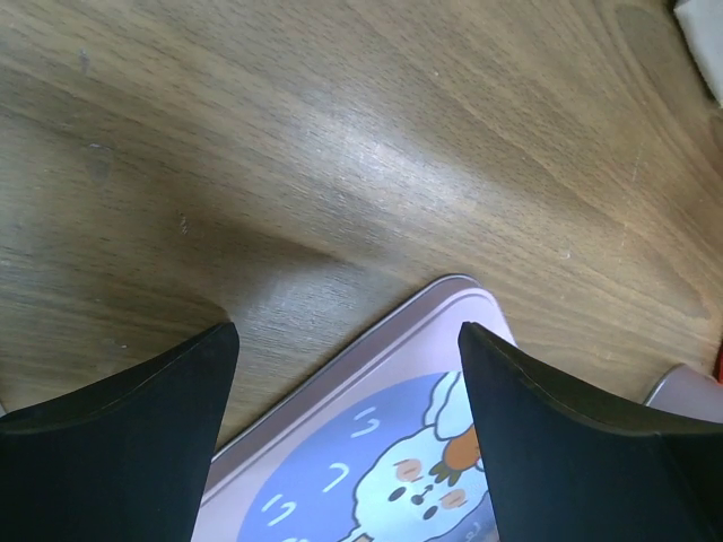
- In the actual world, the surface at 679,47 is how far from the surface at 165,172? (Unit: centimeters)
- 21.8 cm
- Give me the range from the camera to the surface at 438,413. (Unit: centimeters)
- 19.9 cm
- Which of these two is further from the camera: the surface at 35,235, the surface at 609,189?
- The surface at 609,189
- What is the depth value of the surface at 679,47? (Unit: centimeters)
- 19.2 cm
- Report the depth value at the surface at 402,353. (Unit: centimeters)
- 17.7 cm
